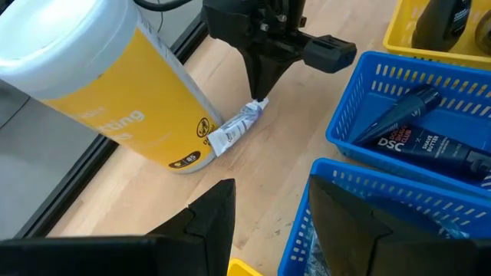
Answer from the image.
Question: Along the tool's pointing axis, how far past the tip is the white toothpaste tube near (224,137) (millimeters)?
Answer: 189 millimeters

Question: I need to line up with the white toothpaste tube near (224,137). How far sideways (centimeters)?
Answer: left by 3.9 centimeters

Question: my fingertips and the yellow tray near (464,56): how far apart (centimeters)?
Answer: 24.9 centimeters

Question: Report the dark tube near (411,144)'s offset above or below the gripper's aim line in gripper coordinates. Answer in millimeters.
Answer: down by 33 millimeters

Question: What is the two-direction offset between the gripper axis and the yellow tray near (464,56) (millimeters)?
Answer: right by 193 millimeters; up by 51 millimeters

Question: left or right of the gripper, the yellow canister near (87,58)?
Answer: left

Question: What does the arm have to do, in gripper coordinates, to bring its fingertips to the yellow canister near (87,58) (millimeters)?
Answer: left by 112 millimeters; up by 51 millimeters; forward by 69 millimeters

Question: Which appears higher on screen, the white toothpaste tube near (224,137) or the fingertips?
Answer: the white toothpaste tube near (224,137)

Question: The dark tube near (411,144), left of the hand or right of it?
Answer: right

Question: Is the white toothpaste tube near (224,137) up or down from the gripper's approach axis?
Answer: down

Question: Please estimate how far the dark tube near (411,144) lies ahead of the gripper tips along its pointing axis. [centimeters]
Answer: 13.6 centimeters

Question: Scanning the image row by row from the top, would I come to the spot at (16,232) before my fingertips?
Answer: no

